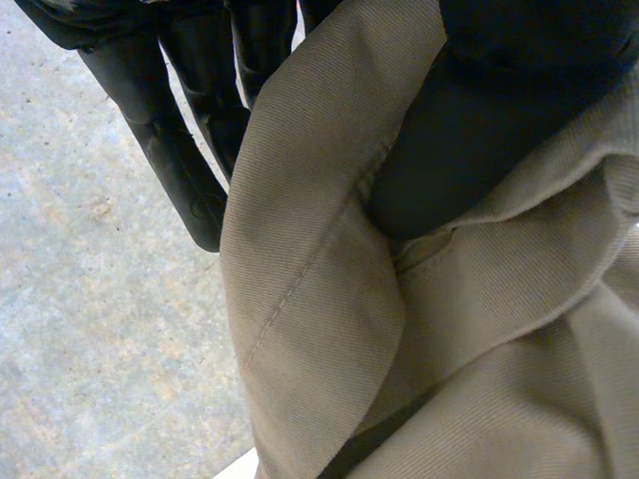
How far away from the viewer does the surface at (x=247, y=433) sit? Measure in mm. The depth is 576mm.
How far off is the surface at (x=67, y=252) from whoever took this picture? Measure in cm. Its depth is about 53cm.
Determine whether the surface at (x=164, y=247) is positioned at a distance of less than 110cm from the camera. Yep
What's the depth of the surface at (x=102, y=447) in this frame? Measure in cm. 53cm, roughly.
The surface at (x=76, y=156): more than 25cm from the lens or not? Yep
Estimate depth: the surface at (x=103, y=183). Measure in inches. Looks like 21in.
